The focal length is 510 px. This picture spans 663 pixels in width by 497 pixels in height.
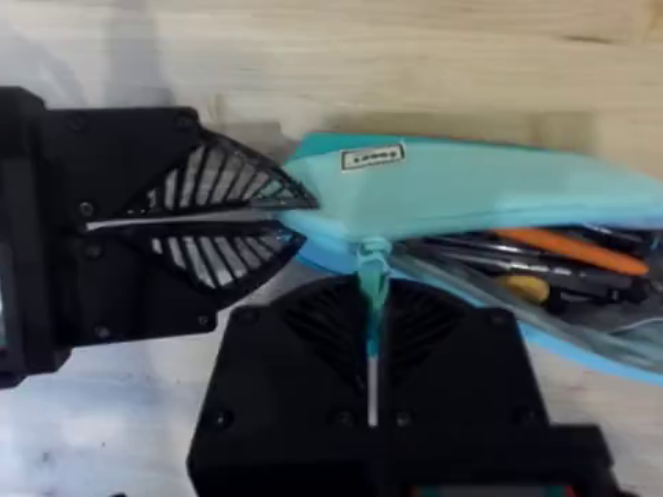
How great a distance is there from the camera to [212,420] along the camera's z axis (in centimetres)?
13.2

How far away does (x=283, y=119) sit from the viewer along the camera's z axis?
304 millimetres

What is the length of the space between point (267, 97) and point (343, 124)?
48 millimetres

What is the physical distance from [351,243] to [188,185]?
6.9 cm

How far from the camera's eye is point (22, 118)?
6.57 inches

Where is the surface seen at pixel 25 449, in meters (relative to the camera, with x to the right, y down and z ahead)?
(-0.201, 0.133, 0.351)

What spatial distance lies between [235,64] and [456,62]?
0.13m

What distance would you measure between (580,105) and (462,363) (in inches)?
8.47

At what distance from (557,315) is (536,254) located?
37mm

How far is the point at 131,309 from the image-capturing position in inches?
7.46

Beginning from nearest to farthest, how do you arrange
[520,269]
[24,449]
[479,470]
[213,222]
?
[479,470]
[213,222]
[520,269]
[24,449]

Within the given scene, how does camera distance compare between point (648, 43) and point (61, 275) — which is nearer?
point (61, 275)

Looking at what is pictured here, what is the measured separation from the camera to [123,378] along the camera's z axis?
337 mm

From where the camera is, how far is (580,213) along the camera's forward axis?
8.32 inches

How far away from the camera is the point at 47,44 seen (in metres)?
0.31

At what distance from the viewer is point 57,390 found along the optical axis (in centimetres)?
34.3

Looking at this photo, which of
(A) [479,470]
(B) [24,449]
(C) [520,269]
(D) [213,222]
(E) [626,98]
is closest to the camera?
(A) [479,470]

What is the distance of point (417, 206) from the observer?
0.21 metres

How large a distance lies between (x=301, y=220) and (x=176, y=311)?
0.213ft

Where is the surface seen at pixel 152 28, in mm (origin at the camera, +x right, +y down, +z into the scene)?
(-105, -131, 305)

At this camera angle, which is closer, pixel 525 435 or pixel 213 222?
pixel 525 435

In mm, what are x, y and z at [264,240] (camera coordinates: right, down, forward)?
(-28, -3, 219)

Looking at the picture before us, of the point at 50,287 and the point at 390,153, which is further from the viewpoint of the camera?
the point at 390,153
